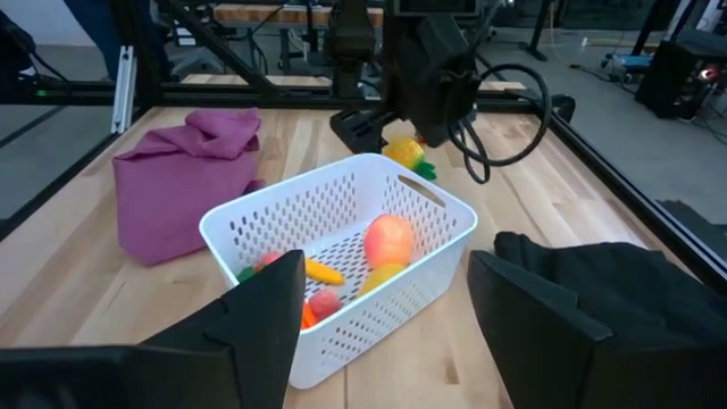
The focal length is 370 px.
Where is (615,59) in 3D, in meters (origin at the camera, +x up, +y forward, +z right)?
(1.447, 3.656, 2.525)

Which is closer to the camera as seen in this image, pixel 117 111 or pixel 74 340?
pixel 74 340

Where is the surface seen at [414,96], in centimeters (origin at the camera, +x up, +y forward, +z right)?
(9.7, 33.1, 4.6)

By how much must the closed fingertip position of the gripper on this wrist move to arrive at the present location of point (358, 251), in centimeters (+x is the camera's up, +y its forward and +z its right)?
(-3.0, 27.2, -1.5)

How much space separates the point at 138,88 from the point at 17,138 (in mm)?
2176

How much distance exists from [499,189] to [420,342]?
0.880ft

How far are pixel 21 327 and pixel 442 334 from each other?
34.9cm

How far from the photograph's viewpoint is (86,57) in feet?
11.034

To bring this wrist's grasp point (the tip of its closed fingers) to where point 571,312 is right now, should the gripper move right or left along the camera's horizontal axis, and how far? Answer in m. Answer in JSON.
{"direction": "right", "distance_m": 0.029}

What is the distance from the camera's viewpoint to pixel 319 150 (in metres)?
0.559

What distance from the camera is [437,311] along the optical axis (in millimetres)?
330

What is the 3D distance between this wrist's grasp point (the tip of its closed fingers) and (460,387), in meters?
0.215

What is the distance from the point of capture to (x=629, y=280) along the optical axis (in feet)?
1.157

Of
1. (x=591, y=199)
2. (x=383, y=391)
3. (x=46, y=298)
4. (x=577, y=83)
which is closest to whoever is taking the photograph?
(x=383, y=391)

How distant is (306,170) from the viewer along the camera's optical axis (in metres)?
0.512

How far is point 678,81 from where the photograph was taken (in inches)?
116.18

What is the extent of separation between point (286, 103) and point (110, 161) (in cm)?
30.0

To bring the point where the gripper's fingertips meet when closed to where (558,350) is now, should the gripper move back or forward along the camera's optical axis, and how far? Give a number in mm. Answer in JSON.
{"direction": "back", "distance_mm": 40}

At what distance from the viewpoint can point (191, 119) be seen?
0.538m

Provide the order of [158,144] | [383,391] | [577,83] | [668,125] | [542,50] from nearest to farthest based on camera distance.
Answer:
[383,391] → [158,144] → [668,125] → [577,83] → [542,50]

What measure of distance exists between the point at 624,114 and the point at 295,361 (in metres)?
3.713

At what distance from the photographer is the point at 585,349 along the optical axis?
6.2 cm

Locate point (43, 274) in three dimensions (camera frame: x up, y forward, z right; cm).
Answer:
(-6.6, 34.7, -30.2)

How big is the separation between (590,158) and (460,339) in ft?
1.312

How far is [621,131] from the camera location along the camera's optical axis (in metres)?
2.826

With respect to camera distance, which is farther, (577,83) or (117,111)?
(577,83)

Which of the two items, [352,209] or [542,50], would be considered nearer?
[352,209]
